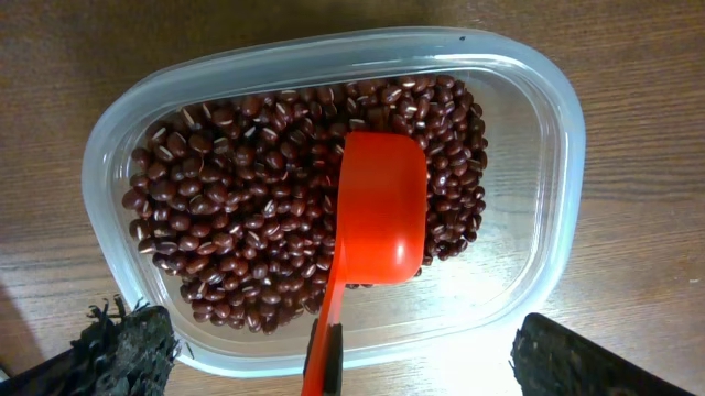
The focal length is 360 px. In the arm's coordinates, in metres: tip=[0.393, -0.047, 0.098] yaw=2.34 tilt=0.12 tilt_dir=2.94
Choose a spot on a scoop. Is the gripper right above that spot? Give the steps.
Scoop: pixel (378, 257)
Spot straight below the gripper: (340, 266)
Gap right in the picture ≈ 0.013 m
Gap up in the picture ≈ 0.003 m
Picture right, in the arm's axes = (cos(yaw), sin(yaw)) = (cos(2.34), sin(2.34)) = (-0.696, 0.718)
Picture up, in the arm's axes = (-sin(yaw), cos(yaw)) = (-0.718, -0.696)
Move = gap right · picture right + gap up · picture up = 0.013 · (-0.696, 0.718) + 0.003 · (-0.718, -0.696) = (-0.011, 0.007) m
Target = tip + move = (0.393, -0.047) + (-0.011, 0.007) = (0.382, -0.040) m
Length of the move = √((-0.011)² + 0.007²) = 0.013 m
Lined up (within 0.02 m)? 0.013 < 0.02, so yes
